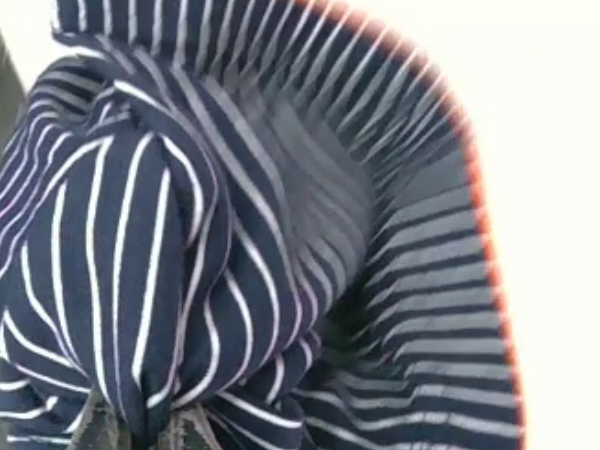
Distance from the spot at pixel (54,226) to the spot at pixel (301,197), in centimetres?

Roughly 6.3 centimetres.

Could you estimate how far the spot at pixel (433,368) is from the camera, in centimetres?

Somewhere near 19.0 centimetres.

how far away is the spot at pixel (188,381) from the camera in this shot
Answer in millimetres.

133 millimetres or so.

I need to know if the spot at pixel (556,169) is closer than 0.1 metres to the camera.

no

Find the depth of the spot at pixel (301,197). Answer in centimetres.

The depth is 18.2 centimetres.

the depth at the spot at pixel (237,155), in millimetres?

169 millimetres from the camera.

